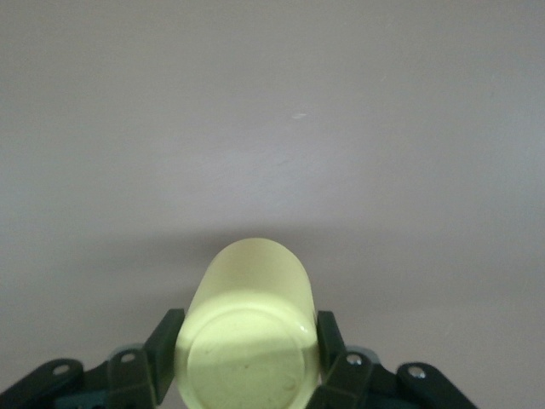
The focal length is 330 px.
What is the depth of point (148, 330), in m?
0.305
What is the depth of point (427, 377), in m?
0.101
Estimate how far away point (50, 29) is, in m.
0.299
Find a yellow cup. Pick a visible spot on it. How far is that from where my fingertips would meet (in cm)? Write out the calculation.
Where the fingertips would meet: pixel (252, 325), depth ≈ 16.4 cm
Yellow cup: pixel (247, 344), depth ≈ 12.2 cm
Ahead = object depth - fingertip depth = 12.2 - 16.4 = -4.2 cm
Right of the fingertips ≈ 0.1 cm
Down from the fingertips ≈ -0.8 cm
Straight-line distance = sqrt(ahead^2 + right^2 + down^2) = sqrt((-4.2)^2 + 0.1^2 + (-0.8)^2) = 4.3 cm
